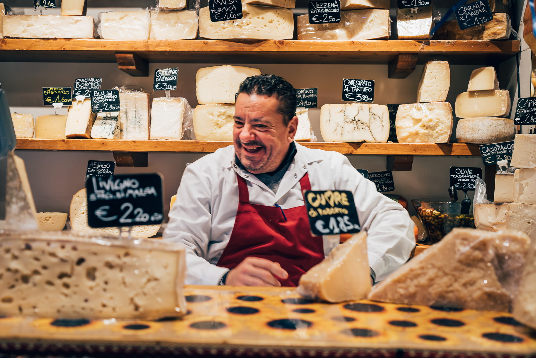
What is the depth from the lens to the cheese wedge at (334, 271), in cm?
89.4
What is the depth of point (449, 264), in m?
0.830
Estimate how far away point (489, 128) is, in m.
2.195
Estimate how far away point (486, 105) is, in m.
2.250
